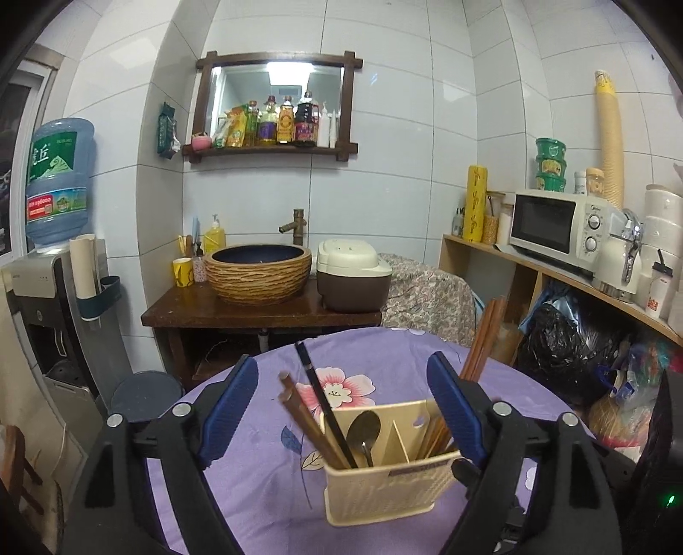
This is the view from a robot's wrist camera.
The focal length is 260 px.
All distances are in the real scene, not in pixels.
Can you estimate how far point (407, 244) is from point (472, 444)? ~125.8cm
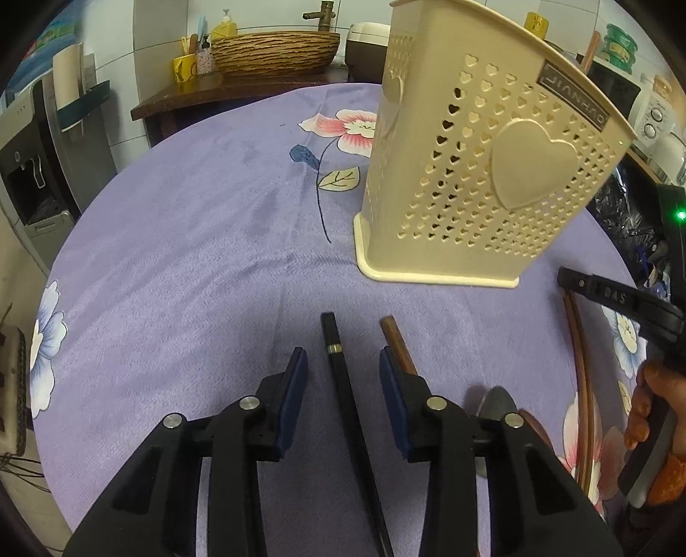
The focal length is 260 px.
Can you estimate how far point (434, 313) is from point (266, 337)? ~9.8cm
